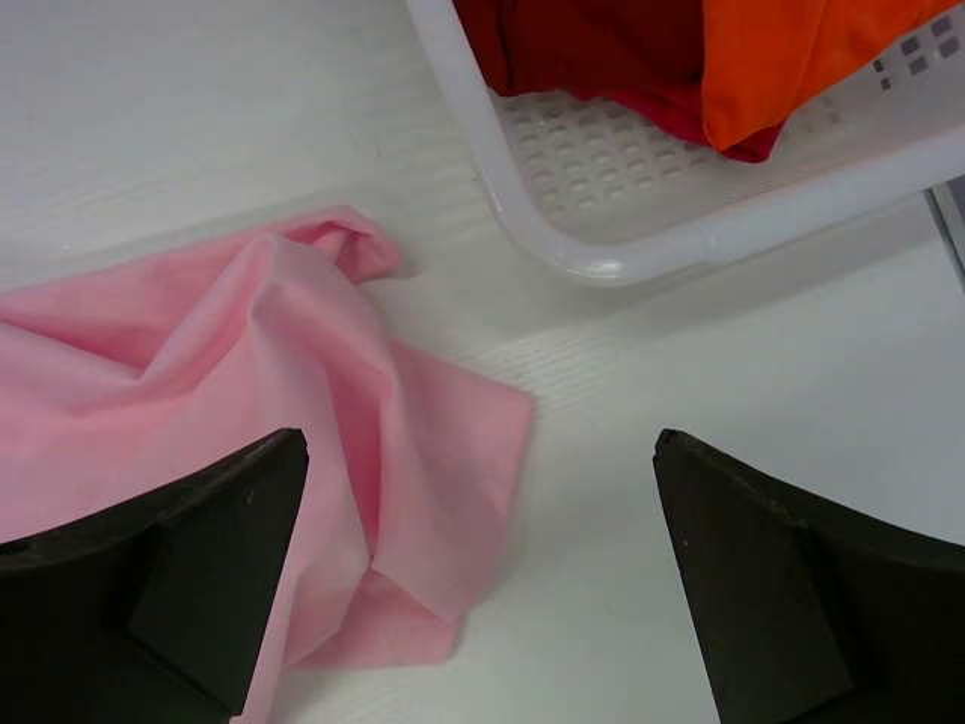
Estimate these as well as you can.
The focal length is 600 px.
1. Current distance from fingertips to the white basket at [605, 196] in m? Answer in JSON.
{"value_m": 0.184}
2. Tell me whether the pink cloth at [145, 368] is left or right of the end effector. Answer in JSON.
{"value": "left"}
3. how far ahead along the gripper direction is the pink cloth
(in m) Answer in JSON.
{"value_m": 0.074}
